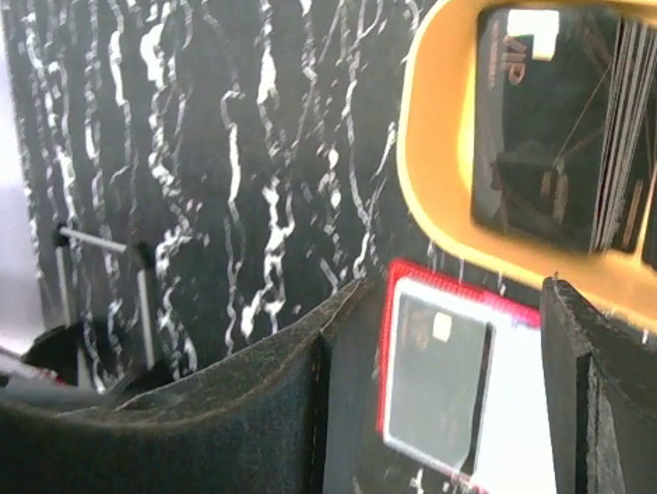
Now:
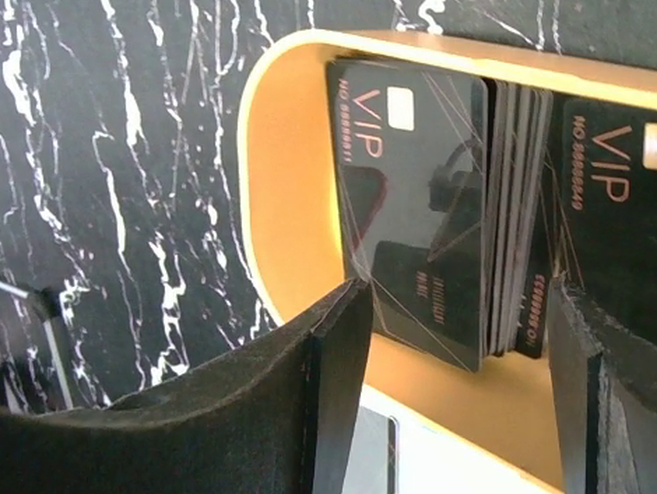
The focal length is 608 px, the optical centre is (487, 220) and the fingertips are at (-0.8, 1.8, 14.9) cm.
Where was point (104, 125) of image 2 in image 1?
[237, 85]
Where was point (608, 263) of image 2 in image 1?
out of view
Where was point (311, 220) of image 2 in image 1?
[447, 146]
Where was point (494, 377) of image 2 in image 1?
[599, 262]
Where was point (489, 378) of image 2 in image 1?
[596, 262]
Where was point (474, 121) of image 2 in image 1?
[606, 47]
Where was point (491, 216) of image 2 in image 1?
[609, 126]
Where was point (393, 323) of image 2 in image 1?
[519, 220]
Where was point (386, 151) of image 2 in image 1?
[526, 77]
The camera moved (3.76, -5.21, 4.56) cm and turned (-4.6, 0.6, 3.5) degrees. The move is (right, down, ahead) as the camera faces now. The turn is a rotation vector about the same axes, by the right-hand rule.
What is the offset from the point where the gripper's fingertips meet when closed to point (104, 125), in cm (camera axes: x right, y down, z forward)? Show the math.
In image 1: (237, 85)
Lens distortion: small
Corrected for the turn = (237, 85) rotated by (4.6, -0.6, -3.5) degrees = (215, 48)
Shift in x = 215 − 104 = 111 px
Pixels from centre = 215 − 487 = -272 px
Depth = (focal length × move right − pixels from centre × move ahead) / shift = (608 × 3.76 − (-272) × 4.56) / 111 = (2286.08 − (-1240.32)) / 111 = 3526.4 / 111 = 31.8 cm
Right of the camera ≈ -20.3 cm
Down from the camera ≈ -5.0 cm
From the fingertips = (right, down, depth) − fingertips = (-20.3, -5.0, 31.8) − (-0.8, 1.8, 14.9) = (-19.5, -6.8, 16.9) cm
Between the fingers? no
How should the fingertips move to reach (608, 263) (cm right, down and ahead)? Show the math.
In image 1: out of view, so can't triangulate
Estimated depth ≈ 16.5 cm
Right of the camera = (x − centre x) × depth / focal length = (608 − 487) × 16.5 / 608 = 3.3 cm
Down from the camera = (y − centre y) × depth / focal length = (263 − 220) × 16.5 / 608 = 1.2 cm
From the fingertips = (right, down, depth) − fingertips = (3.3, 1.2, 16.5) − (-0.8, 1.8, 14.9) = (4.1, -0.6, 1.6) cm
Between the fingers? maybe
